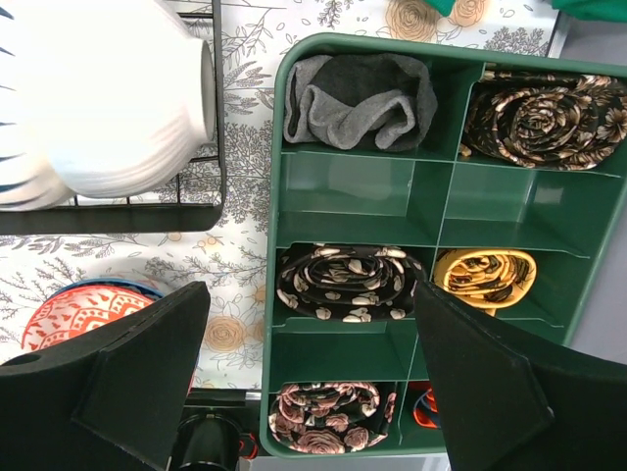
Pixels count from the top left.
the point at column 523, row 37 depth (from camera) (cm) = 29
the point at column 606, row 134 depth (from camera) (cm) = 26
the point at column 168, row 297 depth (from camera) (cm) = 12
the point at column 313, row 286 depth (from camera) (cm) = 30
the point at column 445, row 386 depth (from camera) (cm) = 11
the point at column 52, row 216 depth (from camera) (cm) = 26
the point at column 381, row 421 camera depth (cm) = 31
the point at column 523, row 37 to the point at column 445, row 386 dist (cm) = 29
